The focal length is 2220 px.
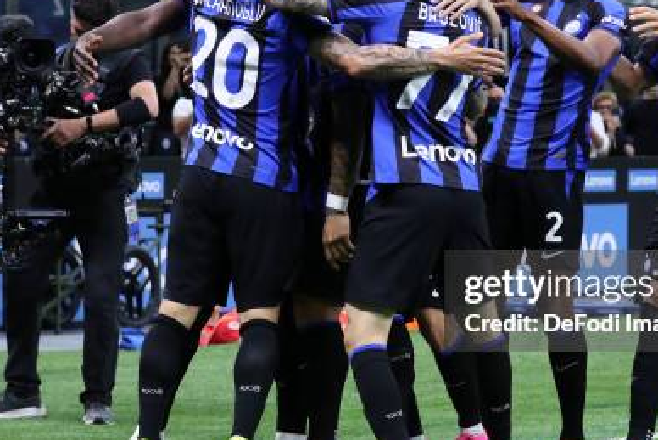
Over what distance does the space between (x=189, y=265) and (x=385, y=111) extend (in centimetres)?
93

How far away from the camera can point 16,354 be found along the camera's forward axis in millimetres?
11380

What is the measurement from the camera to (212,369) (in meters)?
14.3

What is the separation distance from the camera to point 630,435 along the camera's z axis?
892 centimetres

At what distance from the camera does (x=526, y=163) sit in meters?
9.13

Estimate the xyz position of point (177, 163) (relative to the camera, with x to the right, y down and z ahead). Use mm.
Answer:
(-1232, -454, 17993)

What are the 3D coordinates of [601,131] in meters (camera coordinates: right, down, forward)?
(2.58, -0.84, 20.98)

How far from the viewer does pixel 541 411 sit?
11585 mm

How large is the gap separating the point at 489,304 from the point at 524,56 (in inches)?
46.4

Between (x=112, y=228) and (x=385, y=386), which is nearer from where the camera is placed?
(x=385, y=386)

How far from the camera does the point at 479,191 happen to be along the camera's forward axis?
8.29m

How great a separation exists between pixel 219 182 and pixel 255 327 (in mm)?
547

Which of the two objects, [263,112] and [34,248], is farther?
[34,248]

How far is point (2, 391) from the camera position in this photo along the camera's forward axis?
12.6 m

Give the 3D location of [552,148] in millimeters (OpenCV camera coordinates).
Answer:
(922, -295, 9152)

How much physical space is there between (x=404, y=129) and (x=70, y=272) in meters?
9.29

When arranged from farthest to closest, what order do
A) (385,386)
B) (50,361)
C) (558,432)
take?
(50,361)
(558,432)
(385,386)

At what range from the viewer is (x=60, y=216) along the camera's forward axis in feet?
36.3

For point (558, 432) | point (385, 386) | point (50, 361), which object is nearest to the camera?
point (385, 386)

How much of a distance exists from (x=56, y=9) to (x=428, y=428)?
12.1 meters

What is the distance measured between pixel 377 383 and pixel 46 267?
357cm

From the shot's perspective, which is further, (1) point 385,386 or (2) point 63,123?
(2) point 63,123

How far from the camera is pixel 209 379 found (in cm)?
1363
